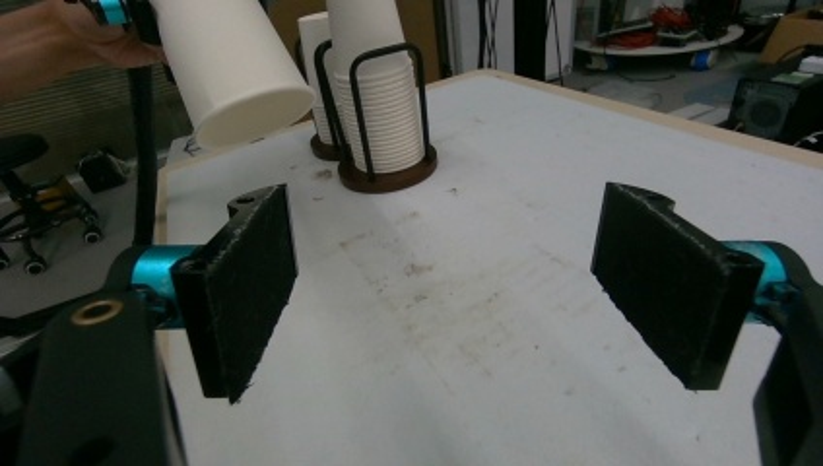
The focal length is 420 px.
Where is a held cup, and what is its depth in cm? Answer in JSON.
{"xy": [228, 63], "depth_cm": 20.4}
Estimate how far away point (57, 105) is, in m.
2.326
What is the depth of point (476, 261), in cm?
30.9
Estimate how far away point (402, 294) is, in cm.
29.2
